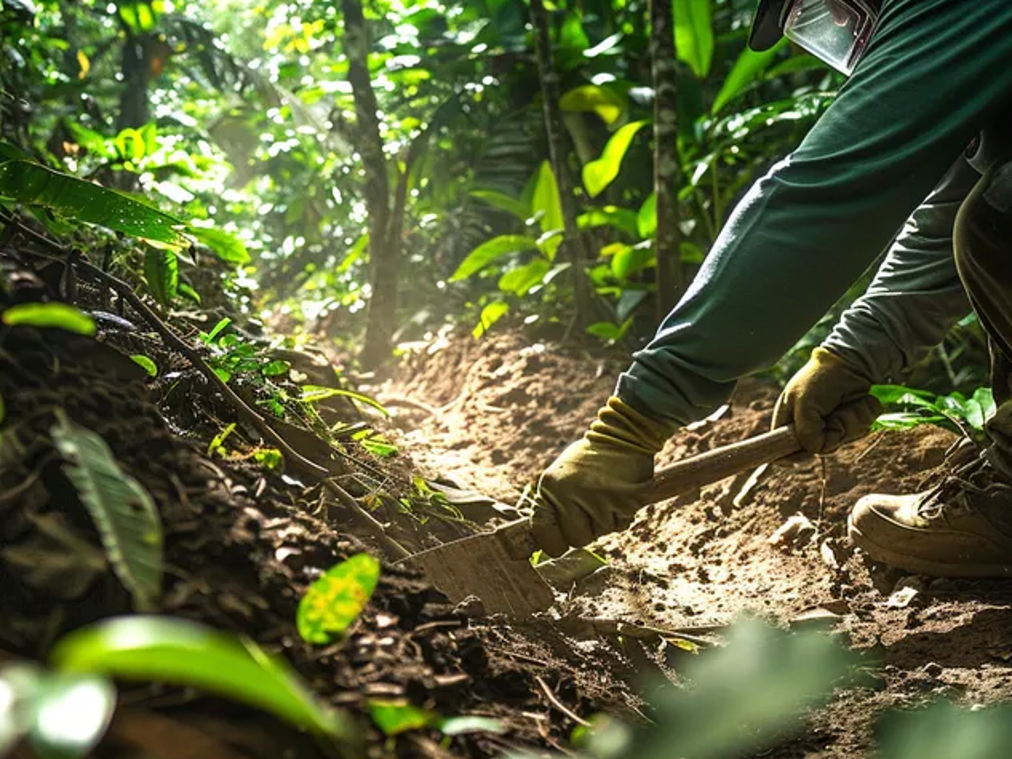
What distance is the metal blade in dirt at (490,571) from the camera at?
It's 128.7cm away.
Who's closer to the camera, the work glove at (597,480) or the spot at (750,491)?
The work glove at (597,480) sits closer.
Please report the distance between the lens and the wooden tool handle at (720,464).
Estimated at 135.2cm.
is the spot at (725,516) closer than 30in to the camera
no
